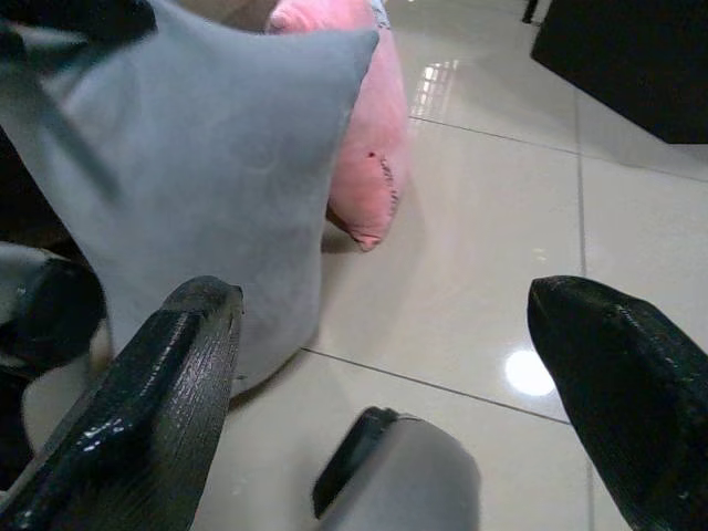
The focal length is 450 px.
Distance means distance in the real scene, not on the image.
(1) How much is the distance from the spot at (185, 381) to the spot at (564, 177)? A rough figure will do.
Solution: 881 millimeters.
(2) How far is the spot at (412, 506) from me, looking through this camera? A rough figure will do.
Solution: 173 millimeters.
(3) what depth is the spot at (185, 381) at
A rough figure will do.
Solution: 68 millimeters.
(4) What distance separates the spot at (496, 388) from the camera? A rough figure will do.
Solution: 596 millimeters.
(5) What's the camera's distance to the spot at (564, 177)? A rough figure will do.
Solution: 826 millimeters.
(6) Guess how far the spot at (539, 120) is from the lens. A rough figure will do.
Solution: 916 millimeters.
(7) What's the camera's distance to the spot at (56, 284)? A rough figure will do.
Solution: 345 millimeters.
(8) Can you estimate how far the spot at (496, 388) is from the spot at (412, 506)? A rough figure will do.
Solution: 461 millimeters.
